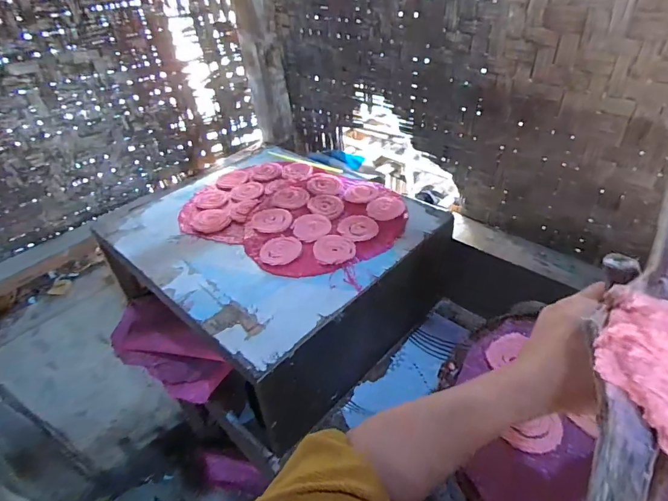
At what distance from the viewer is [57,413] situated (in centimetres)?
115.9

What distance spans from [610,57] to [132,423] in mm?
1590

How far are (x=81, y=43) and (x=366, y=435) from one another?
1168 millimetres

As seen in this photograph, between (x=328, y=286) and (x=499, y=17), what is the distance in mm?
613

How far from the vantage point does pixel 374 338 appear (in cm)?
81.7

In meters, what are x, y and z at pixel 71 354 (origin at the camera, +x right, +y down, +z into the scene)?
(-0.729, 0.289, 1.141)

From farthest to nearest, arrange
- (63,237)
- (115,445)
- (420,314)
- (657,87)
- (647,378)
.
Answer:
(115,445), (63,237), (420,314), (657,87), (647,378)

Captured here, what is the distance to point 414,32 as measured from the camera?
37.54 inches

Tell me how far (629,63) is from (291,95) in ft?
3.070

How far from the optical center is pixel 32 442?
113.5 cm

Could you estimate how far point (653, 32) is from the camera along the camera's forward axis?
63.8 cm

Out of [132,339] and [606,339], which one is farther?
[132,339]

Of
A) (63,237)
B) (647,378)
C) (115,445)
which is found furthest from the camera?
(115,445)

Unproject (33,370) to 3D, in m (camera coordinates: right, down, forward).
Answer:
(-0.790, 0.317, 1.080)

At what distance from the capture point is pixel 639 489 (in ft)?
0.726

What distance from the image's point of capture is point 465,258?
3.288 feet

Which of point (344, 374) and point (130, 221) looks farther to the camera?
point (130, 221)

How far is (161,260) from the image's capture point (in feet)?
2.679

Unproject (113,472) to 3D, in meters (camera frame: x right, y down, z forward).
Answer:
(-0.734, 0.742, 1.370)

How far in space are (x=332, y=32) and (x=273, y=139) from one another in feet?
1.416

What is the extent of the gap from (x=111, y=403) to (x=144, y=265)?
0.713 metres

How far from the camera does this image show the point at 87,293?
1129 millimetres

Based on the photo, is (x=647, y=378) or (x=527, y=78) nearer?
(x=647, y=378)
